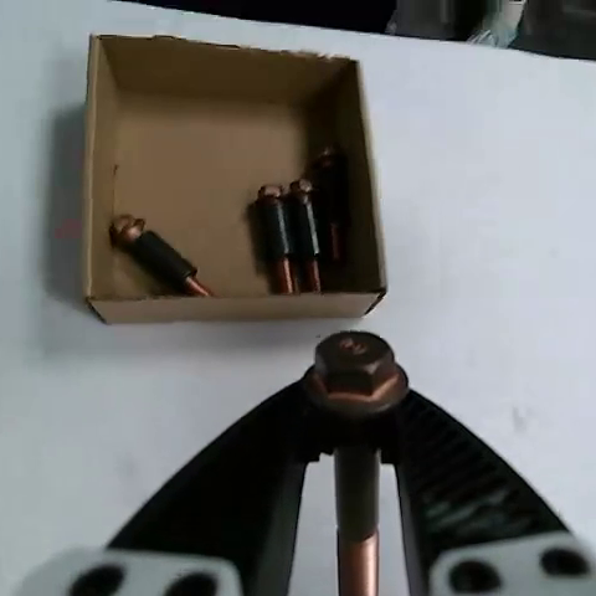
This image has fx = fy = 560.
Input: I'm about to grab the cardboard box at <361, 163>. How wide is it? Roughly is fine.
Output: 151 mm.
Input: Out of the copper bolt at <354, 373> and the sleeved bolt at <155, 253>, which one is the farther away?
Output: The sleeved bolt.
